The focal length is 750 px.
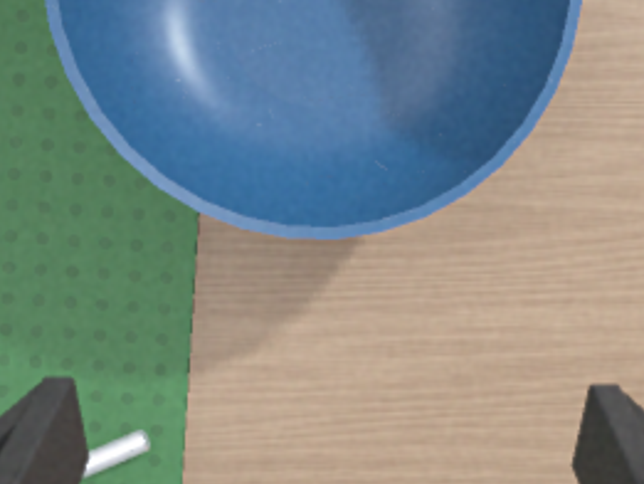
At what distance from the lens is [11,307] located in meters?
0.224

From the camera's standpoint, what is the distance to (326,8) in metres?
0.224

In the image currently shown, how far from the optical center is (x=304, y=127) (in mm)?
223

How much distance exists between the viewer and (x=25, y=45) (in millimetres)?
226

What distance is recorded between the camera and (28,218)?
22.5cm

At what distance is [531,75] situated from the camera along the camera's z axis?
19.6 cm
